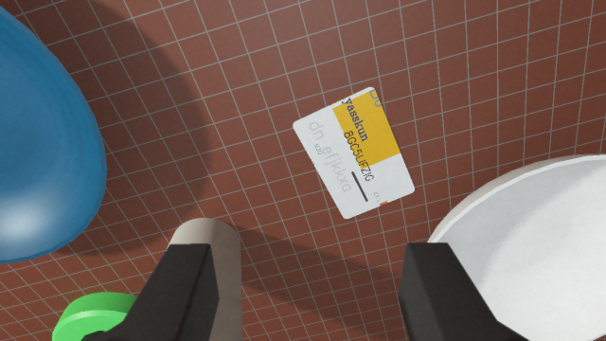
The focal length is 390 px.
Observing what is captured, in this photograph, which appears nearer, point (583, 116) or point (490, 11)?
point (490, 11)

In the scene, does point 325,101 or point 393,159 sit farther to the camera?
point 393,159

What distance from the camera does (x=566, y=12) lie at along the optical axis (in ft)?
0.70

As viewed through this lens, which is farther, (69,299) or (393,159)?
(69,299)

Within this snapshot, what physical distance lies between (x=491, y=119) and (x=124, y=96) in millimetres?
223

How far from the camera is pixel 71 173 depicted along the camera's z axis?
23.5 cm

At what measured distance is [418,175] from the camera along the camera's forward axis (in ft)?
0.87

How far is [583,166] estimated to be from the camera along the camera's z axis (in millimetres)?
245

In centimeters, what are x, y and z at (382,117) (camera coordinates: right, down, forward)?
(4.9, -3.2, 23.9)

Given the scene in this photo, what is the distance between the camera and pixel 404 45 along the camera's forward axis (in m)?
0.22

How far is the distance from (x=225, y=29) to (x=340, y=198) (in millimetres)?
132

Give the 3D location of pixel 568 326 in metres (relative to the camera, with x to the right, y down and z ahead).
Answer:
(0.210, 0.123, 0.307)

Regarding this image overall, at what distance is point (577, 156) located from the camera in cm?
21.1

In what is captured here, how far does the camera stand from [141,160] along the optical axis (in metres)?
0.25

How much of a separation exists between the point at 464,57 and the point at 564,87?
0.07 m

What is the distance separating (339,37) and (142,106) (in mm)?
120

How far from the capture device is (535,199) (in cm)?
27.6

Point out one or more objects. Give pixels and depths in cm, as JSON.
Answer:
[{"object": "bowl", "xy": [538, 246], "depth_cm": 30.1}, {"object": "card", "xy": [355, 152], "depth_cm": 25.1}]
